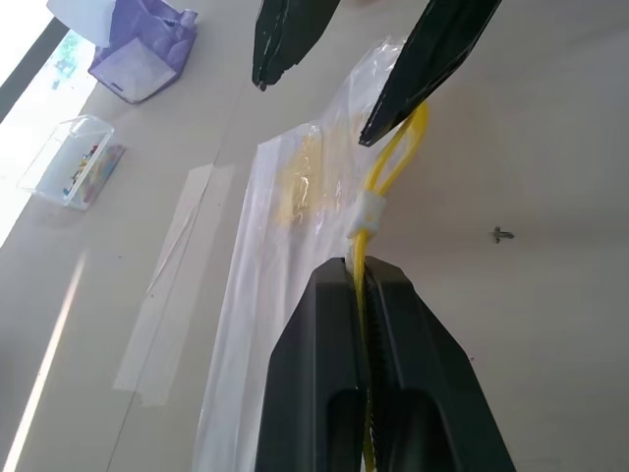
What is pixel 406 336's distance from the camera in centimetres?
6.5

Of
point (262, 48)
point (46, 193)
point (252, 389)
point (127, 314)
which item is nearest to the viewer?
point (262, 48)

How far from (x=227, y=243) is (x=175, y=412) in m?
0.102

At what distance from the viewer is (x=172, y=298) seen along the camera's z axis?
0.845 feet

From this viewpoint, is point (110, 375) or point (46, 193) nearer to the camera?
point (110, 375)

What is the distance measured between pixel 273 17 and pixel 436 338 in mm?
106

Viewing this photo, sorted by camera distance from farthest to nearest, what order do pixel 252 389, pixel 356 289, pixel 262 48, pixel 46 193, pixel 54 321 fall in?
pixel 46 193 > pixel 54 321 > pixel 252 389 > pixel 262 48 > pixel 356 289

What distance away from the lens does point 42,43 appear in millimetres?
703

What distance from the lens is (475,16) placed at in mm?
92

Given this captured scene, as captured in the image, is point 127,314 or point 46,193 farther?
point 46,193

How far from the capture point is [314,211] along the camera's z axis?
0.220m

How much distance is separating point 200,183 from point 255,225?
89 millimetres

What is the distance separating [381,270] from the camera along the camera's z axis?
8.2 centimetres

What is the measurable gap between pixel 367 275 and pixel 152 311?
0.220m

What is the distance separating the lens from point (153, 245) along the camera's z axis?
0.988 ft

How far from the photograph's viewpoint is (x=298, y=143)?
25.9 centimetres

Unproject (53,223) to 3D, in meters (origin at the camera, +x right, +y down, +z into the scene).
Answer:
(-0.300, -0.023, 0.443)

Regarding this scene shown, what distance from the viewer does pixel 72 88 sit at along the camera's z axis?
0.760 m

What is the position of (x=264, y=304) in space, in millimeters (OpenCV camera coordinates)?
(-26, 33, 209)

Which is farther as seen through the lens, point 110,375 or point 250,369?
point 110,375

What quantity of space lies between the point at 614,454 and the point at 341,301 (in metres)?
0.102

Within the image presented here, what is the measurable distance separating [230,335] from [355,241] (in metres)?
0.140

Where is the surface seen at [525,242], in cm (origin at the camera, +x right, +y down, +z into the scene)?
(8.3, 0.0, 15.1)
